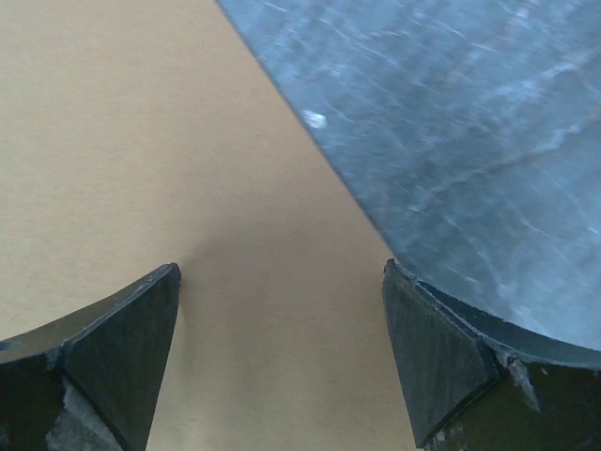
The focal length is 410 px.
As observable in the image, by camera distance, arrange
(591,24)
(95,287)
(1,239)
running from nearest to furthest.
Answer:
(591,24) → (95,287) → (1,239)

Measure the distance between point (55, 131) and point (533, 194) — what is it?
0.239 m

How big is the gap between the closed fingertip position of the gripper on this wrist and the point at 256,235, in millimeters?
37

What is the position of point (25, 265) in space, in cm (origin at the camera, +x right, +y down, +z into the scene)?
(-15.9, 2.3, 22.7)

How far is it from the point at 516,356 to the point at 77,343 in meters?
0.078

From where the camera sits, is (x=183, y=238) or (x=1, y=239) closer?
(x=183, y=238)

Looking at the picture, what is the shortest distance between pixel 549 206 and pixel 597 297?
0.112ft

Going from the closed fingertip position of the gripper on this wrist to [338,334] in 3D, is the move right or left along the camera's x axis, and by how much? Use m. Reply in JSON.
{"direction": "right", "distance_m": 0.024}

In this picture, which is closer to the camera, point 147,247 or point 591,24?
point 591,24

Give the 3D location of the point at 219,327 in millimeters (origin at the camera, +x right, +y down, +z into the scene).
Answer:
(-38, 47, 186)

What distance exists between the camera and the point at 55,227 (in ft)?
0.722

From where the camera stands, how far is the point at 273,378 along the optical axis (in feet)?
0.583

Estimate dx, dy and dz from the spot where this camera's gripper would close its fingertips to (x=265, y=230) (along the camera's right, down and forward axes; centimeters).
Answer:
(-0.8, -1.5, 3.2)

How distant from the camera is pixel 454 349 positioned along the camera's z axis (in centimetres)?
8.8

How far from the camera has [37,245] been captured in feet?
0.737

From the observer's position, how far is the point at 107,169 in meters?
0.210

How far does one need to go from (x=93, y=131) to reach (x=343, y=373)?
0.178 metres

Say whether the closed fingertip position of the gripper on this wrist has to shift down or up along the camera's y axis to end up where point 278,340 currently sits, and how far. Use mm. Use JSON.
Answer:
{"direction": "down", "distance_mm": 33}

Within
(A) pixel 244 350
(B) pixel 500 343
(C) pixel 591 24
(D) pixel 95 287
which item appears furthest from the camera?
(D) pixel 95 287

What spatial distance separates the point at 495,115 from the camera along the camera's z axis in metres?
0.152

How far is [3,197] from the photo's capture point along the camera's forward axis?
0.775 ft

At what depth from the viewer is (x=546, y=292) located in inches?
5.74

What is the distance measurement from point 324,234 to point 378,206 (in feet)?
0.083

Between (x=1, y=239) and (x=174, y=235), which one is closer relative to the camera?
(x=174, y=235)

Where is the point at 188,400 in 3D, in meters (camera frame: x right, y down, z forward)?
(-0.053, 0.082, 0.188)

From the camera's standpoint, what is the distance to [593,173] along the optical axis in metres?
0.143

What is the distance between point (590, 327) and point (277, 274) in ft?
0.380
